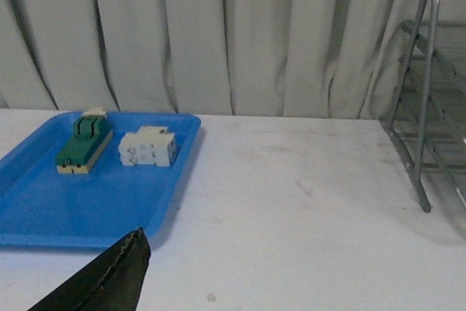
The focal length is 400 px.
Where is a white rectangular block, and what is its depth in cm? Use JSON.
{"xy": [147, 147], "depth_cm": 59.6}
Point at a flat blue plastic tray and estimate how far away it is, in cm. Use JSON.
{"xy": [39, 215], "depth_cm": 50.9}
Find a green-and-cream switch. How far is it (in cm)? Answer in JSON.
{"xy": [83, 142], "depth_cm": 61.2}
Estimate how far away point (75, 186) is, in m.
0.56
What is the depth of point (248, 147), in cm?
66.3
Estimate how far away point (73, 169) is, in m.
0.58
